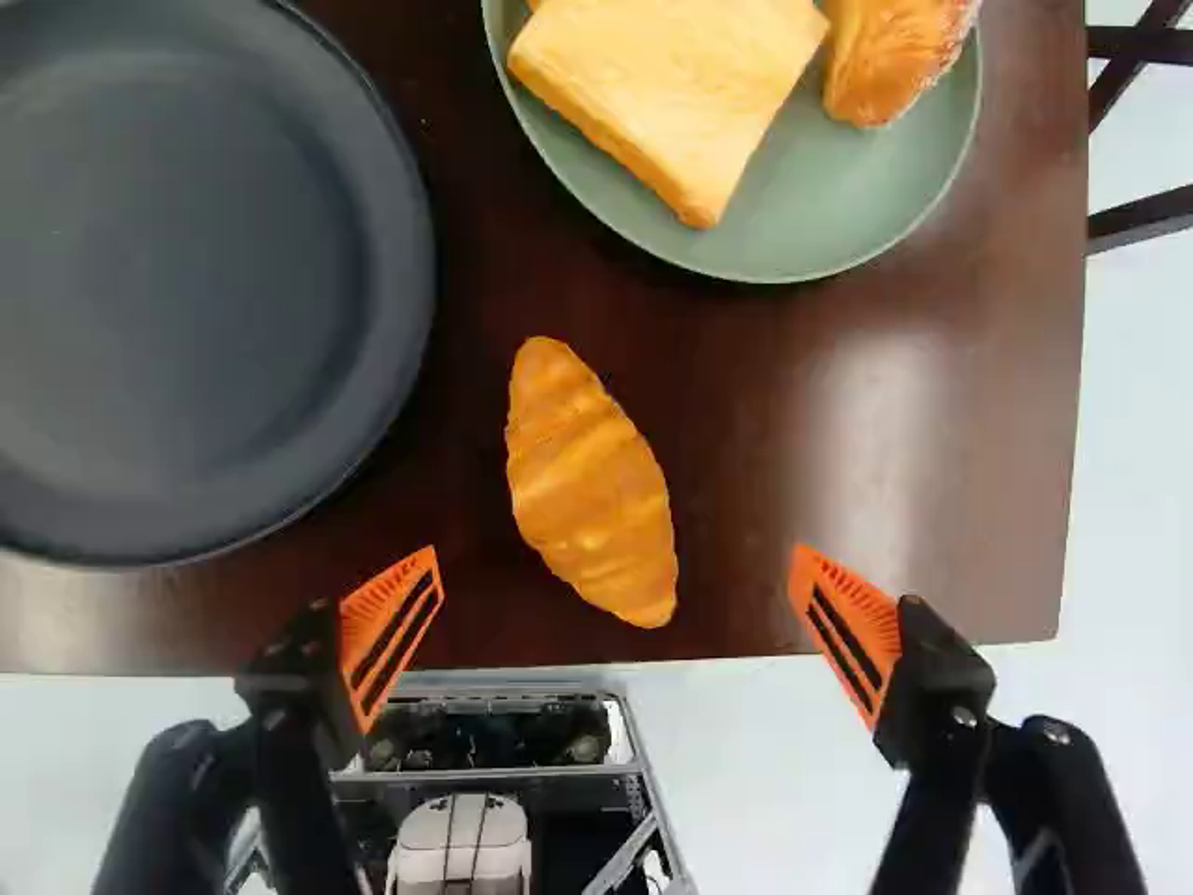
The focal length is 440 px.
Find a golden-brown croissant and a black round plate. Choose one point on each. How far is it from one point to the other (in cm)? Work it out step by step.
Golden-brown croissant: pixel (589, 485), depth ~ 18.0 cm
Black round plate: pixel (187, 280), depth ~ 18.7 cm
Difference in the image plane ~ 19.6 cm
Depth difference = 18.7 - 18.0 = 0.7 cm
Straight-line distance = sqrt(difference in the image plane**2 + depth difference**2) = sqrt(19.6**2 + 0.7**2) = 19.6 cm
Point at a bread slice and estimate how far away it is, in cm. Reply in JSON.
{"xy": [671, 82], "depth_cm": 19.2}
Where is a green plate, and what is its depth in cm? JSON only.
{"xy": [804, 234], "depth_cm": 22.8}
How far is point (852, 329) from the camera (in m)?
0.24
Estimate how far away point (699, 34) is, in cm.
19.0
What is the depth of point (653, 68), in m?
0.19
